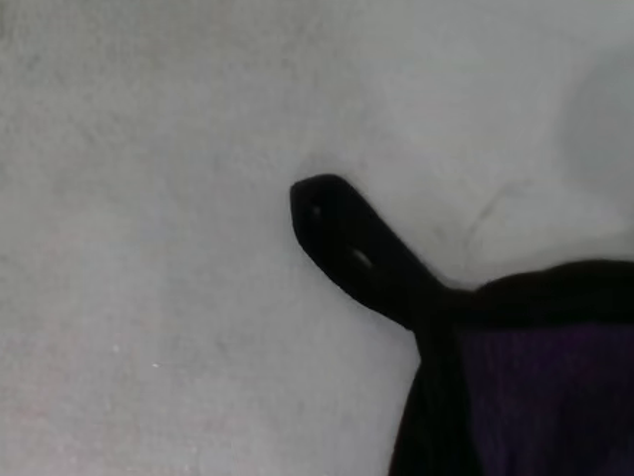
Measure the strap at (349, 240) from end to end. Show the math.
Actual span ≈ 4.2 cm
Endpoints: (295, 183), (422, 319)
Apparent span = sqrt((422 - 295)^2 + (319 - 183)^2) = 186 px
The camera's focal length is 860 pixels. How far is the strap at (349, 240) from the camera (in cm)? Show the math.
Distance = focal length * actual span / apparent span = 860 * 4.2 / 186 = 19.4 cm
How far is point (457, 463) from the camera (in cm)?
18.8
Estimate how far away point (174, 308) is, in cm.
19.0
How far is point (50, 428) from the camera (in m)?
0.184
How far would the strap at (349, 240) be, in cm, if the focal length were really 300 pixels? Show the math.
Distance = focal length * actual span / apparent span = 300 * 4.2 / 186 = 6.8 cm
